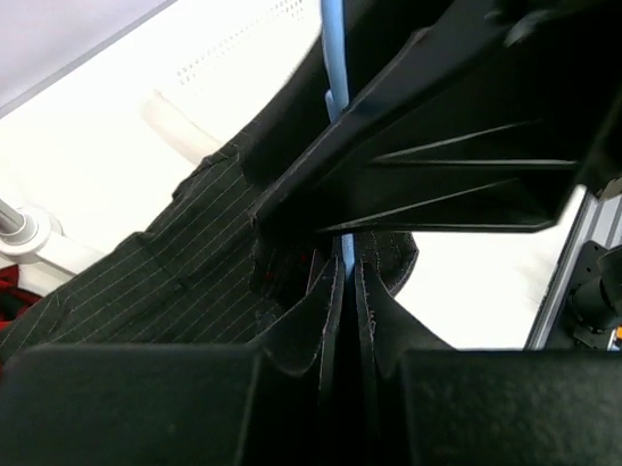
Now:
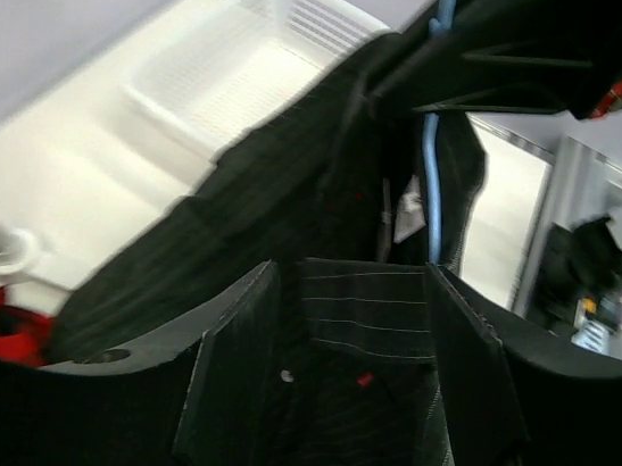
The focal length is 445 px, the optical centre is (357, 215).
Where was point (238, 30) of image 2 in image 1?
[268, 13]
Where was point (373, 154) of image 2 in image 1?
moved
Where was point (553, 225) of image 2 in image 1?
[590, 242]
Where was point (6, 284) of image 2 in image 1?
[16, 264]
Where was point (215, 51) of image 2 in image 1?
[243, 35]
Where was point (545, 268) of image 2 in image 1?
[574, 288]
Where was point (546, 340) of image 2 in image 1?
on the gripper
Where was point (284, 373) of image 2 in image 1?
hidden
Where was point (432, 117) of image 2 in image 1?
moved
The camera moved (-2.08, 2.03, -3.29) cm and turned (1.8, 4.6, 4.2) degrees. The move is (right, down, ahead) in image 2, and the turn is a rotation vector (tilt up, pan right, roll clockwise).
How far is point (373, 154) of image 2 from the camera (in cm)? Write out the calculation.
Match in image 1: it moved, so can't triangulate
Depth ≈ 22.9 cm
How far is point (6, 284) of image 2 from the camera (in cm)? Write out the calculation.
Match in image 1: (16, 264)
Lens distortion: small
Without the rotation = (16, 264) rotated by (-1.8, -4.6, -4.2) degrees = (-41, 310)
Shift in x = -41 - 6 = -47 px
Pixels from centre = -41 - 357 = -398 px
Depth = (focal length * move right - pixels from centre * move ahead) / shift = (445 * (-2.08) - (-398) * (-3.29)) / (-47) = (-925.6 - 1309.42) / (-47) = -2235.02 / (-47) = 47.6 cm
